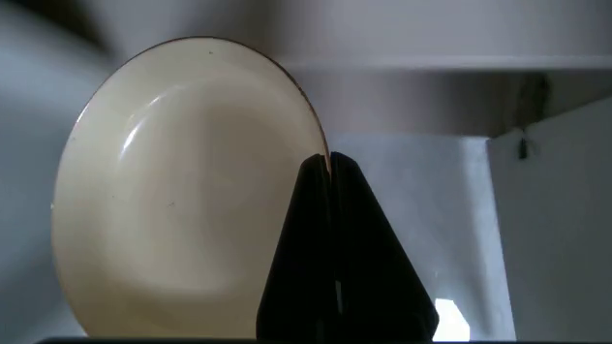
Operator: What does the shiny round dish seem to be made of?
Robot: Possibly enamelled metal, ceramic or plastic; it's hard to tell
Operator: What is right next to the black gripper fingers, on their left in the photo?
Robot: A round, cream-coloured dish is next to the fingers, on their left.
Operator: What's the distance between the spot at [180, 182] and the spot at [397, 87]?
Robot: Estimated: 0.397 meters.
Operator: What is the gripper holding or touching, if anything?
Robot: The rim of a round cream dish
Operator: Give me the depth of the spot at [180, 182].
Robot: That's 0.170 meters.
